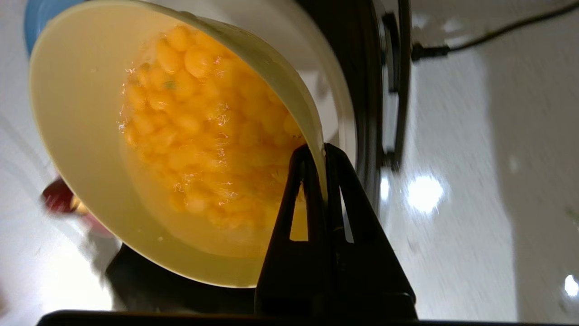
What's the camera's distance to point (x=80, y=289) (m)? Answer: 0.646 meters
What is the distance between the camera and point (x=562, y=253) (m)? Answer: 0.307 meters
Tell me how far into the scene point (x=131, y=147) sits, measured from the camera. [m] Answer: 0.174 meters
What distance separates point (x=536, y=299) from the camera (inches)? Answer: 13.1 inches
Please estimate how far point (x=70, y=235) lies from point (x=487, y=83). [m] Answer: 0.774 meters
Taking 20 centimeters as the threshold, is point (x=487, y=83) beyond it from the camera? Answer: Yes
